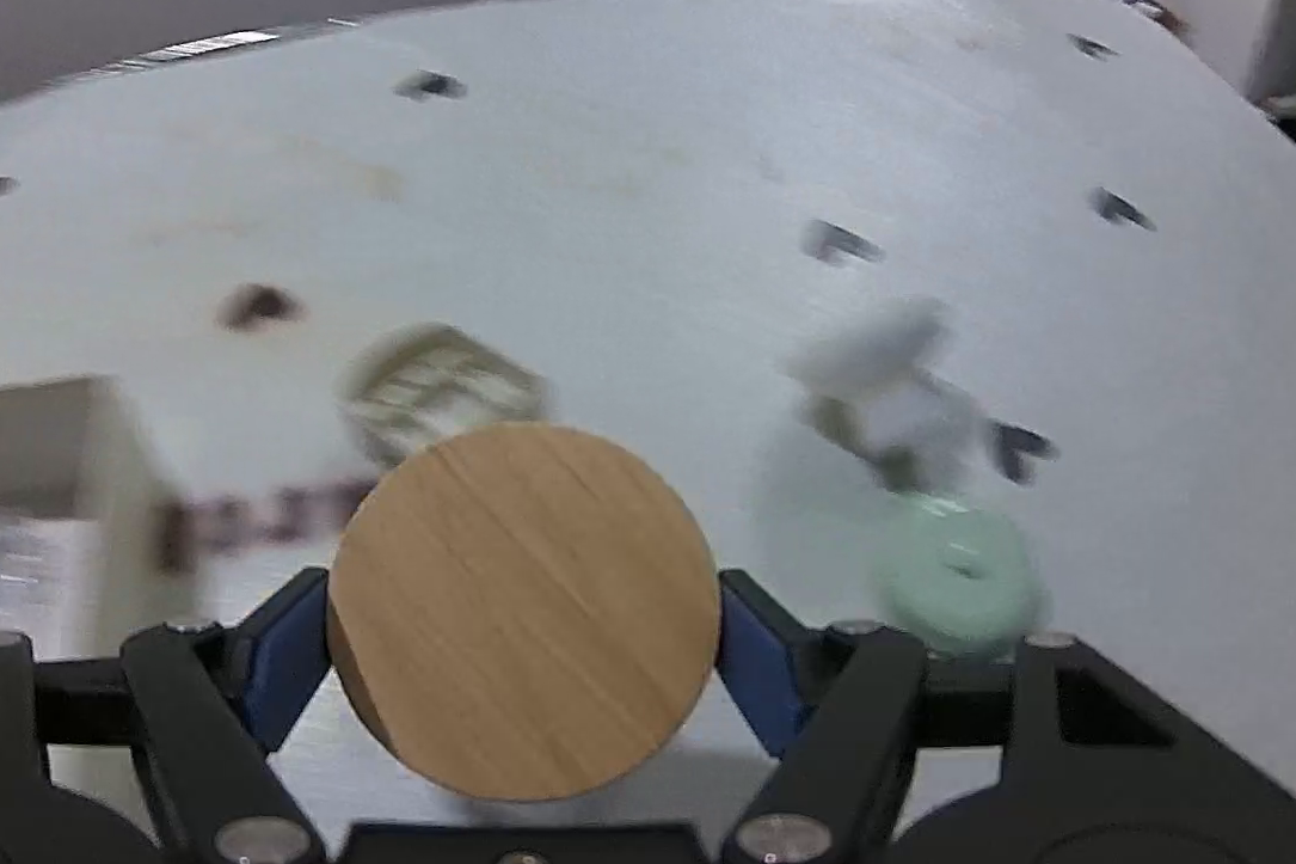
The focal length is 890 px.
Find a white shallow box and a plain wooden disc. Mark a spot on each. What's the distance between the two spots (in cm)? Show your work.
White shallow box: at (63, 455), depth ≈ 26.3 cm
Plain wooden disc: at (521, 595), depth ≈ 11.6 cm
Difference across the image ≈ 15.3 cm
Depth difference = 26.3 - 11.6 = 14.7 cm
Total distance = √(difference across the image² + depth difference²) = √(15.3² + 14.7²) = 21.2 cm
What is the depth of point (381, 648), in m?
0.113
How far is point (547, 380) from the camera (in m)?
0.304
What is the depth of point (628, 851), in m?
0.055
